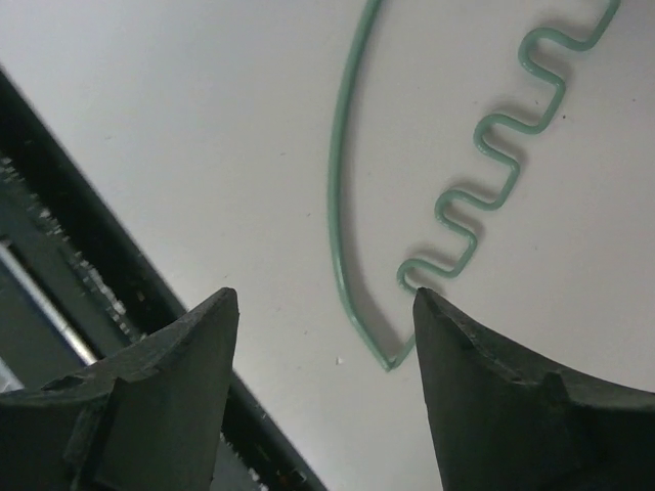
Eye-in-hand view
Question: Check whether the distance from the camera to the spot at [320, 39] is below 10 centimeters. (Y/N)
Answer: N

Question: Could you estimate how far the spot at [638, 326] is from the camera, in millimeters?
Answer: About 263 millimeters from the camera.

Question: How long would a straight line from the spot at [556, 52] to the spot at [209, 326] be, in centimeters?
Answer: roughly 23.2 centimeters

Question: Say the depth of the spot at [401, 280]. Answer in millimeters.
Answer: It's about 277 millimeters away.

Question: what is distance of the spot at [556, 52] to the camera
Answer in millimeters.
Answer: Depth: 234 millimeters.

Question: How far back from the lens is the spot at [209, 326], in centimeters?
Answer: Approximately 11.1 centimeters.

